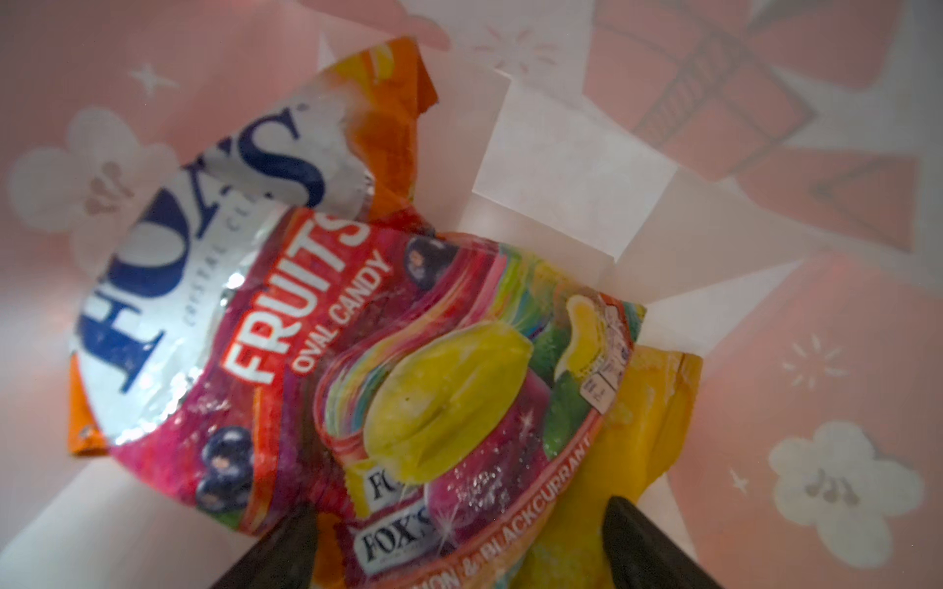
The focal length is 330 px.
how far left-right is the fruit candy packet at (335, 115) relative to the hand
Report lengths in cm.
left by 3.2
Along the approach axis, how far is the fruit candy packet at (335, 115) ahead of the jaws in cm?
4.2
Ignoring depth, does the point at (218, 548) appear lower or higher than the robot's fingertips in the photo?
lower
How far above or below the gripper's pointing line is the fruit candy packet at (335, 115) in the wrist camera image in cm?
up by 9.4
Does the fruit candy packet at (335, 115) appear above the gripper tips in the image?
yes
